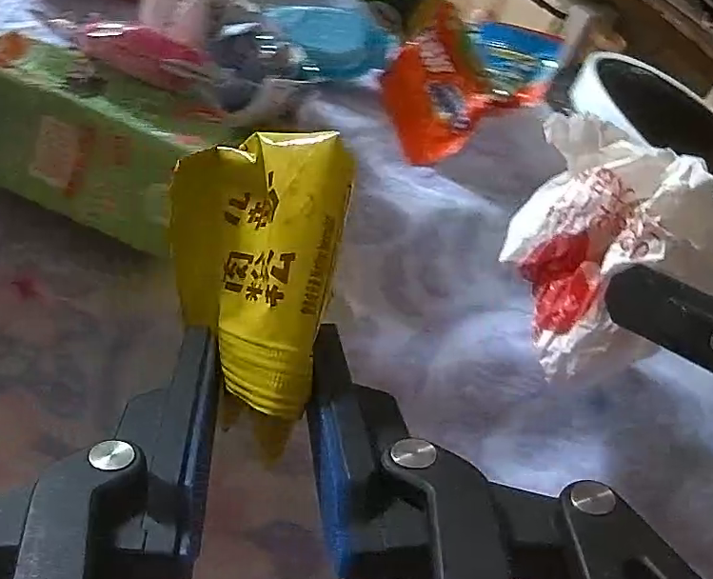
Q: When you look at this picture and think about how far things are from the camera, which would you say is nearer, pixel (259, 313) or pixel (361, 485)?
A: Looking at pixel (259, 313) and pixel (361, 485), the camera sits closer to pixel (361, 485).
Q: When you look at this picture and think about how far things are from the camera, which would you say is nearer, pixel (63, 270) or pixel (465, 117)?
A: Looking at pixel (63, 270) and pixel (465, 117), the camera sits closer to pixel (63, 270).
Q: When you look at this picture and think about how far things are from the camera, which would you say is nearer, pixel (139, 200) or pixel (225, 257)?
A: Looking at pixel (139, 200) and pixel (225, 257), the camera sits closer to pixel (225, 257).
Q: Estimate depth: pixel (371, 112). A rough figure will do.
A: The z-distance from the camera to pixel (371, 112) is 288 millimeters.
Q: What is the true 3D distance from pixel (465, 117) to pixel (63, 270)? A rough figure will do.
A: From pixel (465, 117) to pixel (63, 270) it is 185 millimeters.
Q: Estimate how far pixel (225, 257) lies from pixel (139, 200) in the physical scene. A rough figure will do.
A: Pixel (139, 200) and pixel (225, 257) are 75 millimeters apart.
